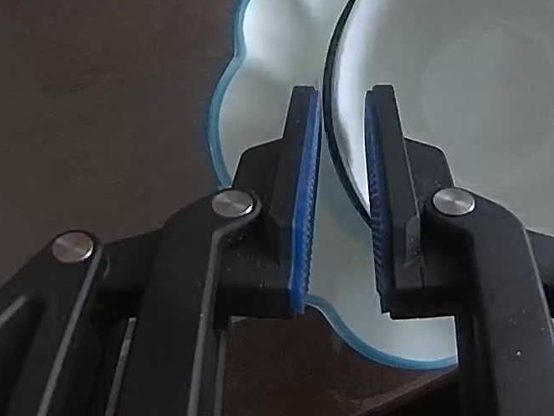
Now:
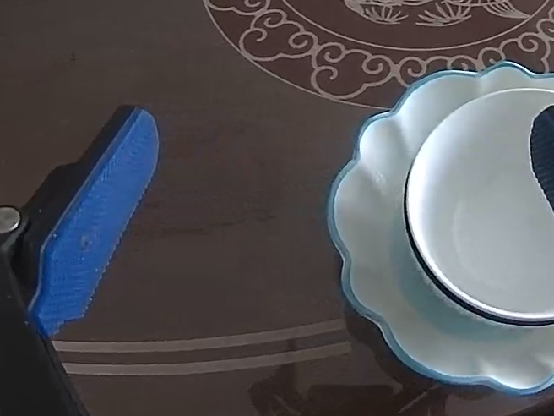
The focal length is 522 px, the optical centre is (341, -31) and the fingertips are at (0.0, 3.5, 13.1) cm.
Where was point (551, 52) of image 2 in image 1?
out of view
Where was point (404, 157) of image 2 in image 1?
[312, 31]
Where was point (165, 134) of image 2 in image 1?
out of view
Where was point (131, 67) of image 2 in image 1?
out of view
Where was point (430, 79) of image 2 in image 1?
out of view
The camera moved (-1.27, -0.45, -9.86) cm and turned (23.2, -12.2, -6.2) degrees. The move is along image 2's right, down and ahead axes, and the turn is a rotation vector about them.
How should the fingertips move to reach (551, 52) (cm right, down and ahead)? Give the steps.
In image 1: out of view, so can't triangulate
Depth ≈ 34.7 cm
Right of the camera ≈ 14.9 cm
Down from the camera ≈ 5.9 cm
From the fingertips = (right, down, depth) - fingertips = (14.9, 5.9, 34.7) - (0.0, 3.5, 13.1) = (14.9, 2.4, 21.6) cm
Between the fingers? no
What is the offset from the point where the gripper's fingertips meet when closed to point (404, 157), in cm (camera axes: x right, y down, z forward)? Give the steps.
In image 1: (312, 31)
Lens distortion: too large to triangulate
Depth ≈ 25.8 cm
Right of the camera ≈ 3.3 cm
Down from the camera ≈ 9.8 cm
From the fingertips = (right, down, depth) - fingertips = (3.3, 9.8, 25.8) - (0.0, 3.5, 13.1) = (3.3, 6.3, 12.7) cm
Between the fingers? no
